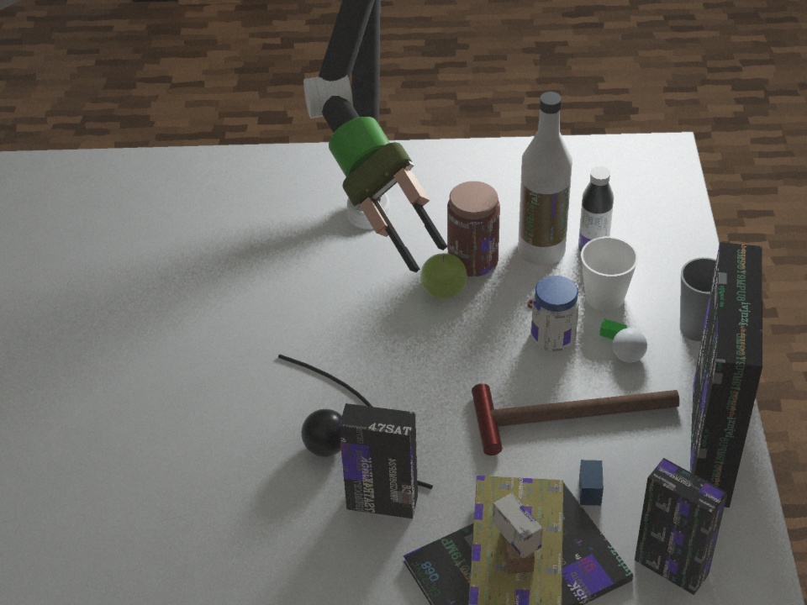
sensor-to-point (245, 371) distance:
2.1 m
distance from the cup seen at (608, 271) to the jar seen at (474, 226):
0.2 m
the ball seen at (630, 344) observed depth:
2.1 m
